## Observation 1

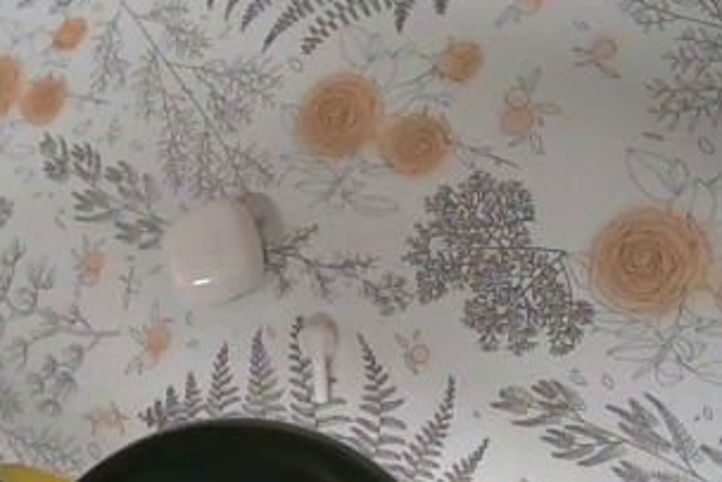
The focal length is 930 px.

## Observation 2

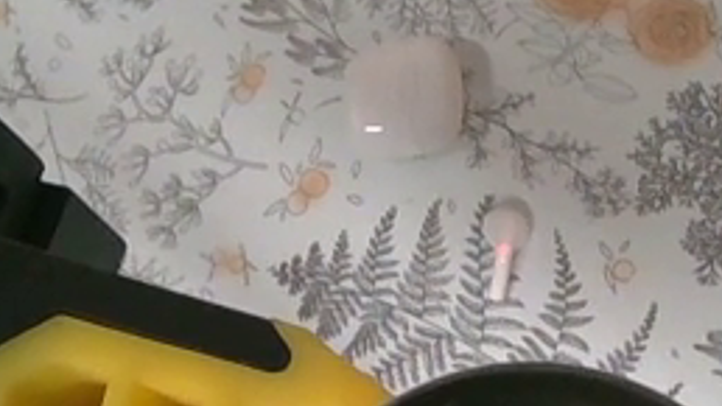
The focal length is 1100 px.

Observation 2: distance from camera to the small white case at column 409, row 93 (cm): 39.8
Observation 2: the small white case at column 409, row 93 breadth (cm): 4.2
